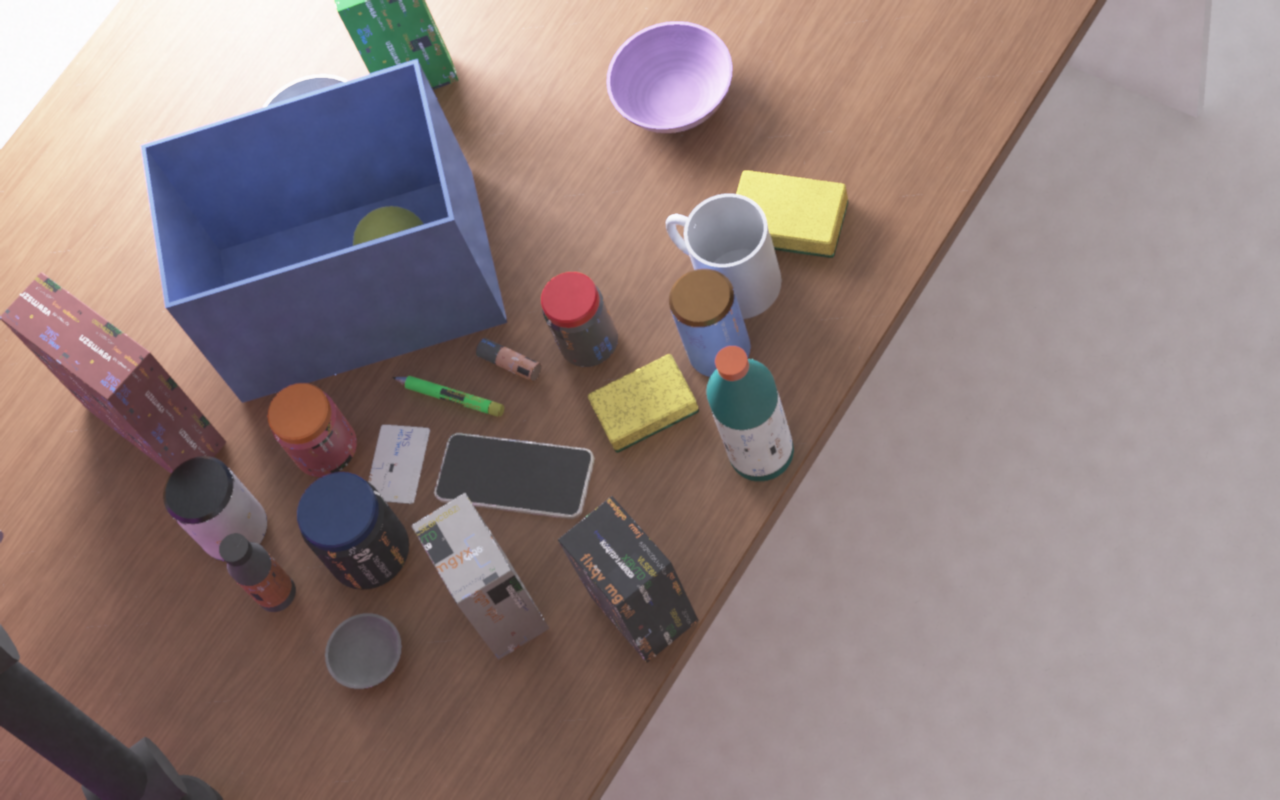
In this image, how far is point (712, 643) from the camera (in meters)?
2.788

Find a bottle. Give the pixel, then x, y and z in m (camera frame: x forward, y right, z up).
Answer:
[257, 573], at (2.168, -0.378, -0.171)

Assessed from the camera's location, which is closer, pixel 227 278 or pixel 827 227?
pixel 827 227

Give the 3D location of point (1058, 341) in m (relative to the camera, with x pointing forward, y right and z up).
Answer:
(2.880, 0.549, 0.077)

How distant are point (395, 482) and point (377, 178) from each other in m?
0.349

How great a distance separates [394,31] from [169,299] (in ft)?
1.371

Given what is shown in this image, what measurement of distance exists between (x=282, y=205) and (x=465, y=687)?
0.590 m

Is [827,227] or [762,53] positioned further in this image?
[762,53]

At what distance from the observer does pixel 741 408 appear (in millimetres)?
2073

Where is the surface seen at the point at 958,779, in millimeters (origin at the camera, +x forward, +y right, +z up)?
(2655, 385, -459)

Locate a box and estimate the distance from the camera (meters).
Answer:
(629, 578), 2.020 meters

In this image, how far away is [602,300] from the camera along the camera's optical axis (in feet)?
7.341

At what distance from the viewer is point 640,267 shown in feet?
7.692

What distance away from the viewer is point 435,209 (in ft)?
7.944

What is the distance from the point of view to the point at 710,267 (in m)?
2.203

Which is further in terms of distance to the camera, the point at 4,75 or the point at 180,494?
the point at 4,75

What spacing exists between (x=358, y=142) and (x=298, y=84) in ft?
0.663

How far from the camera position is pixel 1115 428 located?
281.2 cm

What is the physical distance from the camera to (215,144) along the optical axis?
7.486ft
